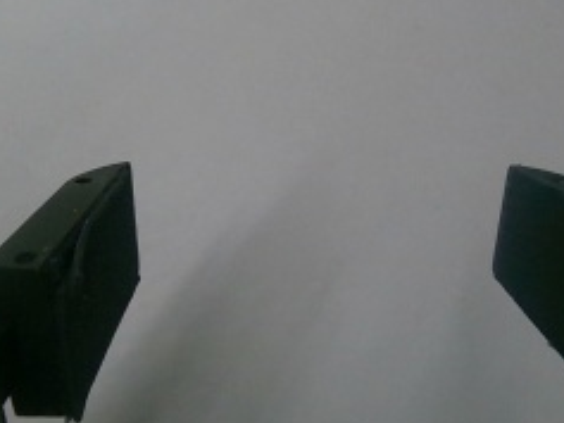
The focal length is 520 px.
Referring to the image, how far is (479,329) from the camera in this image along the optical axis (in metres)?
0.152

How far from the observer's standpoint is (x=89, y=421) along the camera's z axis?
0.122 m

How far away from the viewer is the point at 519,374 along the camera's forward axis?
0.148 metres

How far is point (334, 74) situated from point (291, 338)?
0.313ft

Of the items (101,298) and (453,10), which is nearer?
(101,298)

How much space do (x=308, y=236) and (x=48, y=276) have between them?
0.314ft

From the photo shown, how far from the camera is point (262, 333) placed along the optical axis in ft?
0.456

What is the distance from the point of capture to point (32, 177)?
0.477 ft

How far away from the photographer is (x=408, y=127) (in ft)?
0.591

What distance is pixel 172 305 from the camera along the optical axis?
13.8 cm

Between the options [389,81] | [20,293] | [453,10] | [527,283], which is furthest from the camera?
[453,10]

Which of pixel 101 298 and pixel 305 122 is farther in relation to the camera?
pixel 305 122

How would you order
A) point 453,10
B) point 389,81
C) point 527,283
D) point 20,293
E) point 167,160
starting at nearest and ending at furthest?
point 20,293, point 527,283, point 167,160, point 389,81, point 453,10

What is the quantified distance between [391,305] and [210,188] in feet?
0.205

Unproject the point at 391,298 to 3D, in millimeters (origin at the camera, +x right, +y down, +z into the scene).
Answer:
(31, 25, 151)

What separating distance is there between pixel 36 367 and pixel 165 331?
6.6cm

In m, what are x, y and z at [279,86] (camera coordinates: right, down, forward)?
(-0.001, -0.043, 0.177)

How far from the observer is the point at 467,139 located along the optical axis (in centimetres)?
18.3

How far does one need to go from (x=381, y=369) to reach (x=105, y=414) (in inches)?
2.81

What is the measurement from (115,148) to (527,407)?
0.138 meters

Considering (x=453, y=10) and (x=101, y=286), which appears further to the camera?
(x=453, y=10)

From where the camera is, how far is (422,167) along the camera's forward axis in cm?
17.3

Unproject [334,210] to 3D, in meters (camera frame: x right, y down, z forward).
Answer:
(0.016, 0.000, 0.160)
